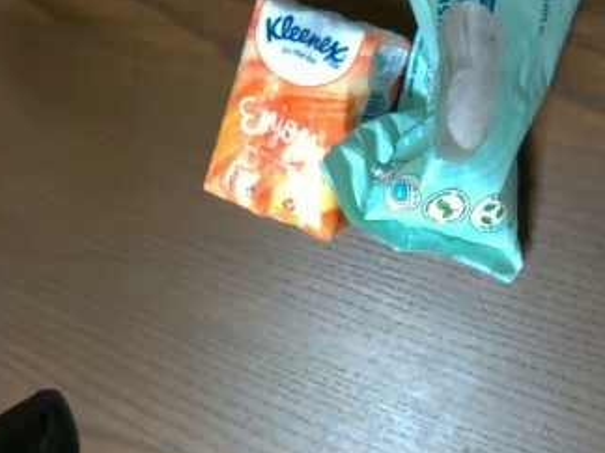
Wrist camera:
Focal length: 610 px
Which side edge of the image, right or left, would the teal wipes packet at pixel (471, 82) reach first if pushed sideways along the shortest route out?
right

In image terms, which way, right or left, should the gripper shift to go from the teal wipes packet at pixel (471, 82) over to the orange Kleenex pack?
left

